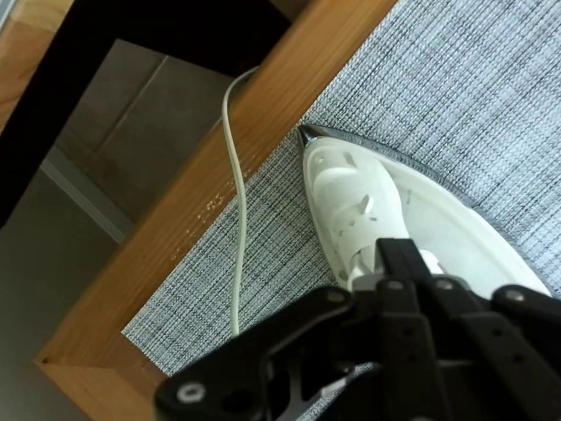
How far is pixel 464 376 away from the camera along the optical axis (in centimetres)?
8.9

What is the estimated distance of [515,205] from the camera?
28.4cm

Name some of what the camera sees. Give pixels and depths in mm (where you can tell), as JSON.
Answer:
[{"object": "nose", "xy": [322, 153], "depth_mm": 269}, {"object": "cord", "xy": [241, 222]}]

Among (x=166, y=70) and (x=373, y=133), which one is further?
(x=166, y=70)

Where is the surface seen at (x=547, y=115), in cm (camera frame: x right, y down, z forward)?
(17.6, -6.3, 26.9)

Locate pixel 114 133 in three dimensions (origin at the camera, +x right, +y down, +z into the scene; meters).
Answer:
(-0.385, -0.180, 1.047)

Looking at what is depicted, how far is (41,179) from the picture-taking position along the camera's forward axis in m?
1.04

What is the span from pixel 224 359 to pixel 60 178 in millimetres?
1100

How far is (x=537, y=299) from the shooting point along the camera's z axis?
0.11 m

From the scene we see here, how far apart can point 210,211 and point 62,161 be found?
89.0 centimetres

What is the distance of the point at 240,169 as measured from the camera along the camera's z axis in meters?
0.33

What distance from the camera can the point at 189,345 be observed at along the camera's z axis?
381 millimetres

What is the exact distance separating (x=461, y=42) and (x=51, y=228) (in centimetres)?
90.8

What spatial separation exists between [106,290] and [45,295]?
1.643ft

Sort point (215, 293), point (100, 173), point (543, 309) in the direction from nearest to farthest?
point (543, 309), point (215, 293), point (100, 173)

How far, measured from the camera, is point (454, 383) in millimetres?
87

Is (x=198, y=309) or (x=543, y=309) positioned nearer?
(x=543, y=309)

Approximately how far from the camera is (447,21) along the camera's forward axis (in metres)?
0.28
